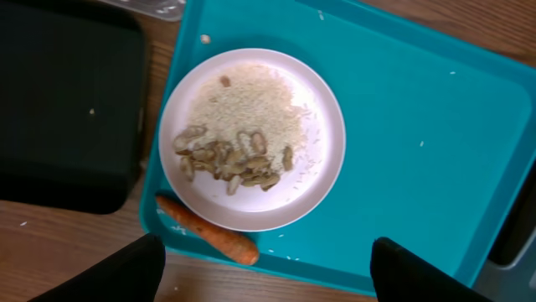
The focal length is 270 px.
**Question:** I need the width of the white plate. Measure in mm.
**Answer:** 188 mm.

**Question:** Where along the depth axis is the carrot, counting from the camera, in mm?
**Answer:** 290 mm.

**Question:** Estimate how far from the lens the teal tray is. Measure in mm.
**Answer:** 300 mm.

